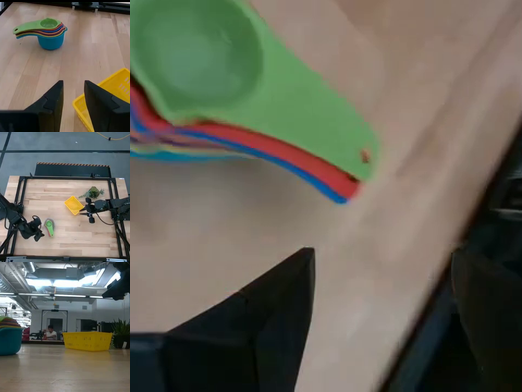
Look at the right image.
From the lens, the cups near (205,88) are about 6 inches away.
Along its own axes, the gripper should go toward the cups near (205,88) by 3 inches to the left and 2 inches up.
